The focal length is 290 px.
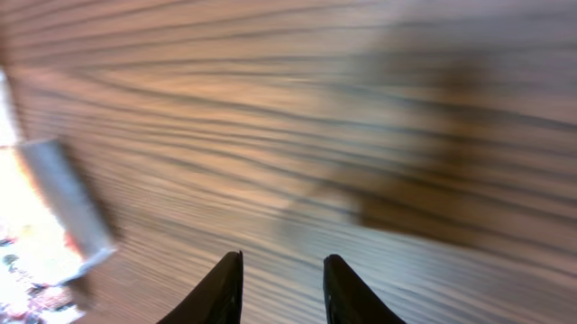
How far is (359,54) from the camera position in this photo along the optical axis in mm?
94

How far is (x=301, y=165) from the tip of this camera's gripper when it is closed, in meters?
0.038

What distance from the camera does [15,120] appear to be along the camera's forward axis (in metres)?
0.184

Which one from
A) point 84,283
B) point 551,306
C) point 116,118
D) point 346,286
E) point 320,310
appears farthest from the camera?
point 84,283

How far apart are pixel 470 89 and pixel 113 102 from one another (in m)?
0.153

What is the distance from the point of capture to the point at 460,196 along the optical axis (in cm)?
9.3

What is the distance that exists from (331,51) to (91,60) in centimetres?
12.2

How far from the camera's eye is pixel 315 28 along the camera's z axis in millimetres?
98

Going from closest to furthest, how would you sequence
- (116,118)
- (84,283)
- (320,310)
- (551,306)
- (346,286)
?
1. (346,286)
2. (551,306)
3. (320,310)
4. (116,118)
5. (84,283)

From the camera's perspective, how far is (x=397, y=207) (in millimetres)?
102

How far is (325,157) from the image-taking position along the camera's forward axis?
108 millimetres

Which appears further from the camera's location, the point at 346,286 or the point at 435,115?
the point at 435,115

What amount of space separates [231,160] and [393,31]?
78mm

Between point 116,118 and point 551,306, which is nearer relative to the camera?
point 551,306

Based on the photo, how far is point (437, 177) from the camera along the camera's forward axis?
94 millimetres

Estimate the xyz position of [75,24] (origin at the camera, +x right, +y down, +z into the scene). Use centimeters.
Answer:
(-10.4, -6.7, 14.3)

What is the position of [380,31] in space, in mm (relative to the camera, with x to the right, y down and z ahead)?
(29, -40, 90)

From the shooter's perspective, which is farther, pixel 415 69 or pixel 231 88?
pixel 231 88

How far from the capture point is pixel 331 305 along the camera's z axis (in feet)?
0.272

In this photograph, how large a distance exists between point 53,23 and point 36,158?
0.244ft

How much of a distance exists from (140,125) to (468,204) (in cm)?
14.2

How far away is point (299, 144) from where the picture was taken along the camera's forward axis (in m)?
0.111

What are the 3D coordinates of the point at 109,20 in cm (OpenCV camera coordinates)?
(-8.1, -6.5, 13.3)

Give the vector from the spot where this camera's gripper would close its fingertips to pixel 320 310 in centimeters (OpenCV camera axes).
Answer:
(1.5, 3.0, 3.1)

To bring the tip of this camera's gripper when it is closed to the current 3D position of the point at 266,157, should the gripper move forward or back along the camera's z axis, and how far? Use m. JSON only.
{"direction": "forward", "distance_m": 0.023}

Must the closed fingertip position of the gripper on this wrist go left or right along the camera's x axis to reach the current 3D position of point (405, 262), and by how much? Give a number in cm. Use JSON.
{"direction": "right", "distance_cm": 4.3}

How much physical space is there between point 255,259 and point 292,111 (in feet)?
0.232
